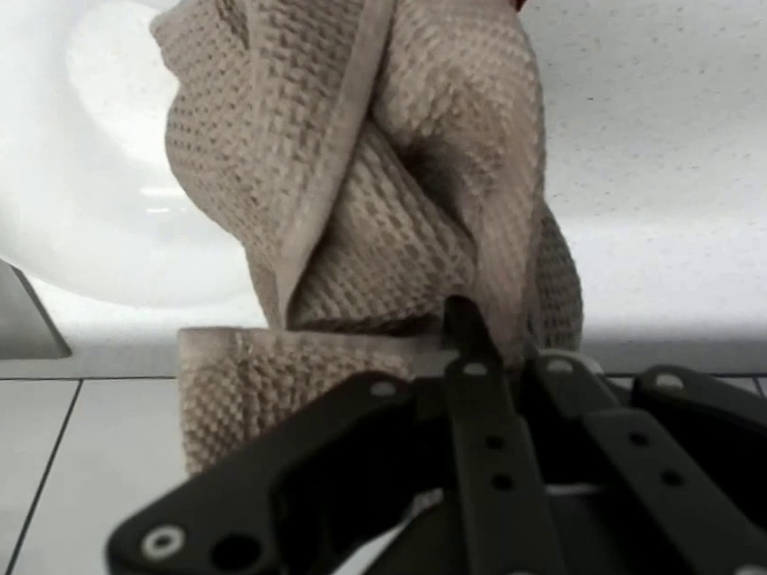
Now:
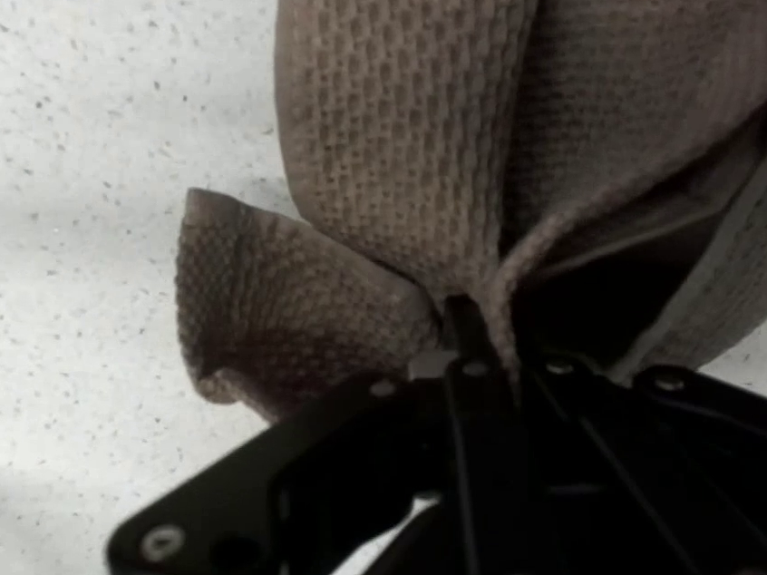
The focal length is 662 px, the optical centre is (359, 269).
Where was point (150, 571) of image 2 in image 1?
on the gripper
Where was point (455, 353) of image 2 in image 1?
on the gripper
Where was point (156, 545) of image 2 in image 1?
on the gripper
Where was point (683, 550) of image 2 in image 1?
on the gripper
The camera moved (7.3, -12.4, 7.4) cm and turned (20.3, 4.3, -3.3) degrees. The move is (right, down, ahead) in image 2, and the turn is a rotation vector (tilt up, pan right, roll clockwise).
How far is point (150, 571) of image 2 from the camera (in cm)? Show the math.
Match in image 1: it moves with the camera, so can't triangulate
Estimated depth ≈ 8.0 cm
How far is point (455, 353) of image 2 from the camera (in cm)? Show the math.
Match in image 1: it moves with the camera, so can't triangulate
Estimated depth ≈ 13.2 cm
